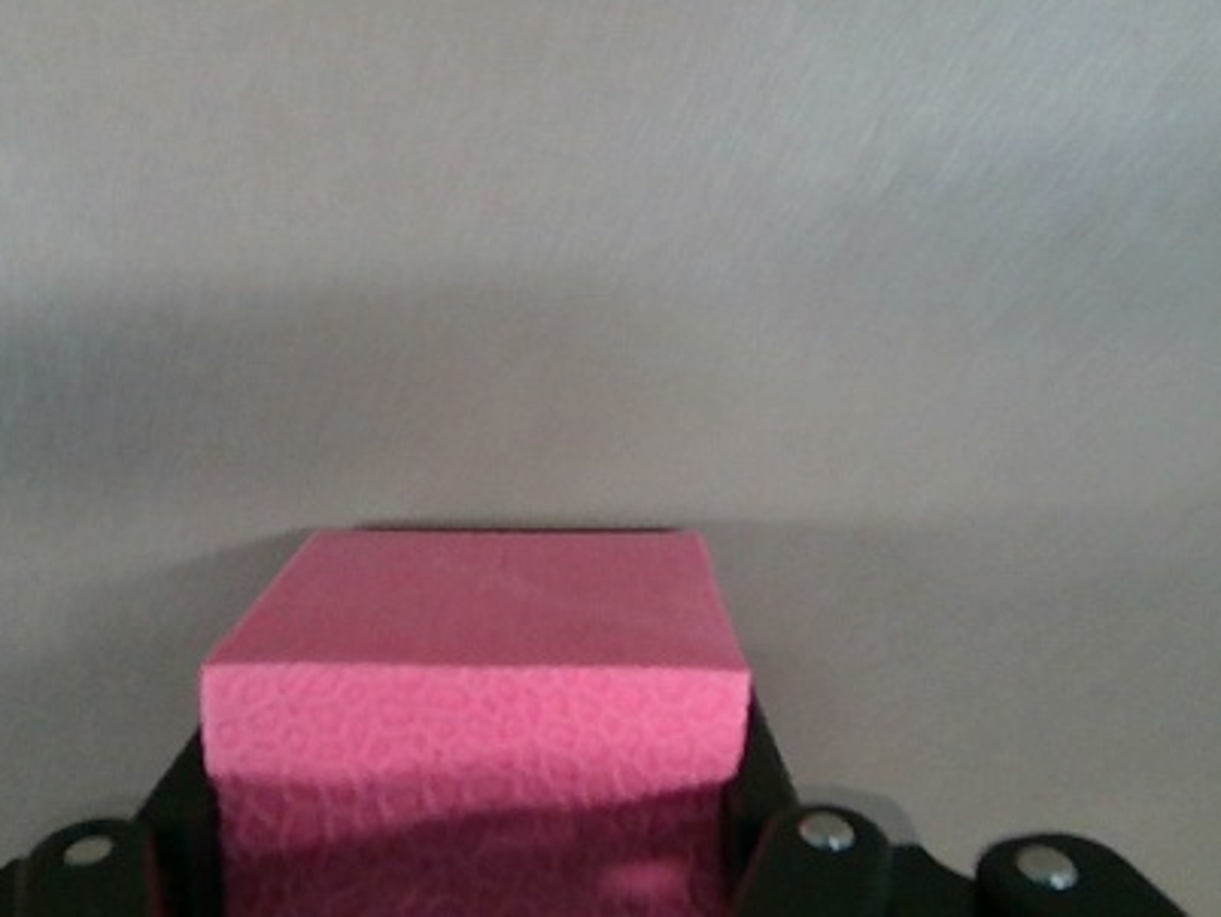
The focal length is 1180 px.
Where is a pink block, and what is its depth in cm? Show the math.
Pixel: (478, 733)
Edge pixels: (211, 772), (733, 772)
Apparent size = 733 − 211 = 522 px
Actual size ≈ 5.7 cm
Distance from the camera = focal length × actual size ÷ apparent size = 1180 × 5.7 ÷ 522 = 12.9 cm
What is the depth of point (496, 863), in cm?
13.0
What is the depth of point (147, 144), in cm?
18.3
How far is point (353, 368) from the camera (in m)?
0.185
